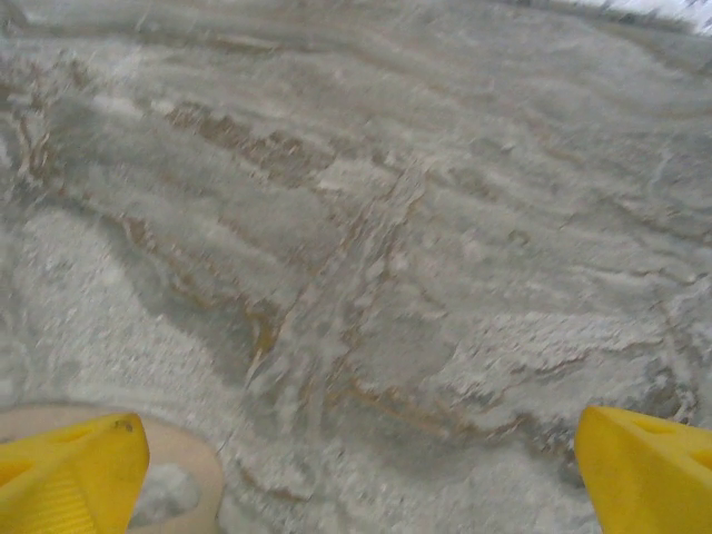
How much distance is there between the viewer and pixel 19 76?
30.5cm

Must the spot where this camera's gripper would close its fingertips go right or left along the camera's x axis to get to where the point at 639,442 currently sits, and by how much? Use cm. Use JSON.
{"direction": "right", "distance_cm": 4.8}

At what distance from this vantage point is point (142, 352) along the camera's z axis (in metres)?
0.231

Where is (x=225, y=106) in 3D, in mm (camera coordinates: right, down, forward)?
(-96, -118, 315)

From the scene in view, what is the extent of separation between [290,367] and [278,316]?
31mm

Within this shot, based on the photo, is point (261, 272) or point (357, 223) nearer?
point (261, 272)

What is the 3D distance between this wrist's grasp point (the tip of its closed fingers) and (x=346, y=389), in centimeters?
14.6

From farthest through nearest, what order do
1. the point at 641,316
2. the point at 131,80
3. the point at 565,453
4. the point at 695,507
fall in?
the point at 131,80
the point at 641,316
the point at 565,453
the point at 695,507

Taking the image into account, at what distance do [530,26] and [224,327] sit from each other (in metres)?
0.390

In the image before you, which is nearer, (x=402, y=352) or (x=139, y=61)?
(x=402, y=352)

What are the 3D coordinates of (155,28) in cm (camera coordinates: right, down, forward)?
(-16.2, -19.1, 34.4)

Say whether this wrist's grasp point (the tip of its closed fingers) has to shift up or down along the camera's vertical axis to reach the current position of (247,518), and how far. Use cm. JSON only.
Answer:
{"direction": "down", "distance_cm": 8.3}

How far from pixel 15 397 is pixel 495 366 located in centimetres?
25.3

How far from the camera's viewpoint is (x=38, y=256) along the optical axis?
0.248m

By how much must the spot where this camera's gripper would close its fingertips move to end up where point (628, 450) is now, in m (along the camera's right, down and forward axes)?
(0.048, -0.002, -0.016)

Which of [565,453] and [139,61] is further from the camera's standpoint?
[139,61]

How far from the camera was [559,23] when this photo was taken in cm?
41.4

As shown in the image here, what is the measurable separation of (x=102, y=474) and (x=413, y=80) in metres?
0.345

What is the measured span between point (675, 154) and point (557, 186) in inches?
4.77

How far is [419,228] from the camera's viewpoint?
0.288 metres

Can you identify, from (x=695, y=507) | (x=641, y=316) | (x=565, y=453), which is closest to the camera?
(x=695, y=507)

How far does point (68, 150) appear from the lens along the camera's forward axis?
0.926 ft

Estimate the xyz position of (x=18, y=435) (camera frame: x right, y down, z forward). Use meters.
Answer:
(-0.163, 0.081, 0.207)

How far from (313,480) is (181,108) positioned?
0.857 ft

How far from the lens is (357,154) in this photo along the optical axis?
0.311 meters

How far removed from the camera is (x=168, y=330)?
238 millimetres

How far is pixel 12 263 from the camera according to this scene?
244mm
